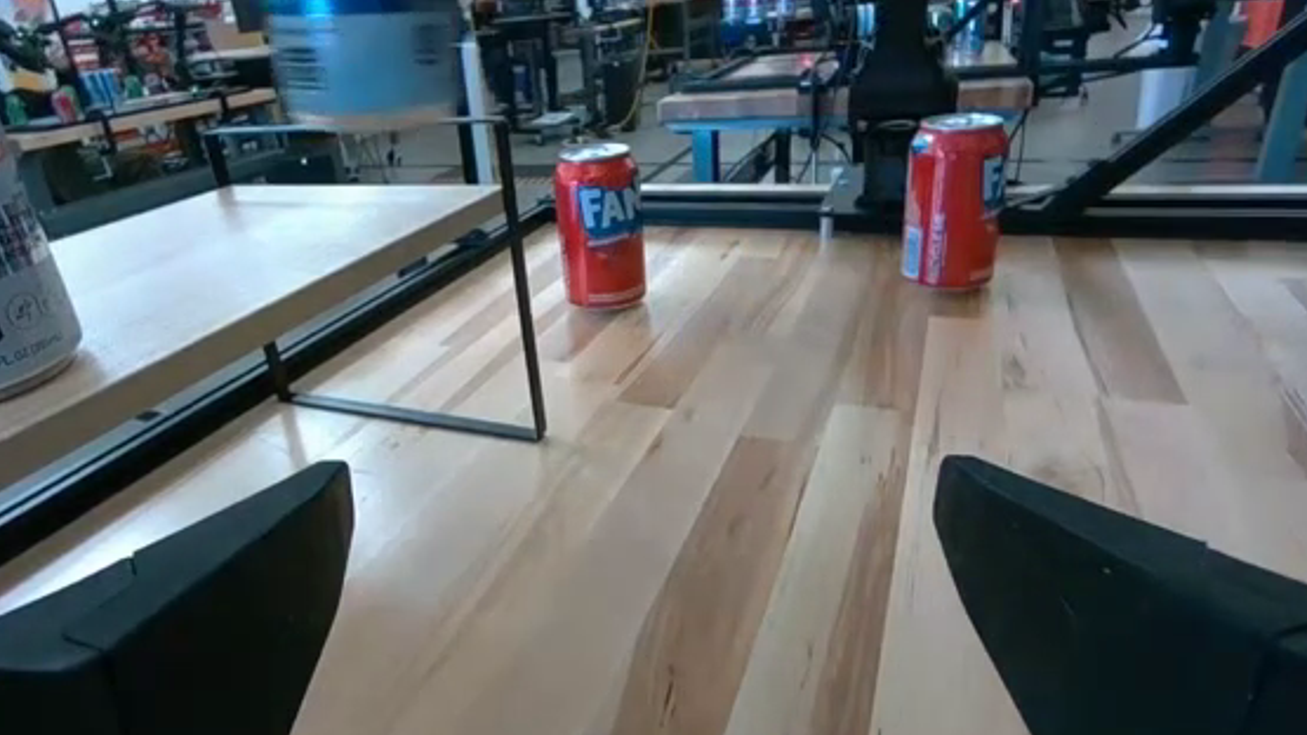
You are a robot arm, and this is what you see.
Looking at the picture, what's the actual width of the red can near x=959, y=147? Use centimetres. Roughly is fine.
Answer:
6 centimetres
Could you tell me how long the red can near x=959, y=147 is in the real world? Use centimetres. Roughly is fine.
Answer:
12 centimetres
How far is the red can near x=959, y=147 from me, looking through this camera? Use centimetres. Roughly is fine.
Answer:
53 centimetres
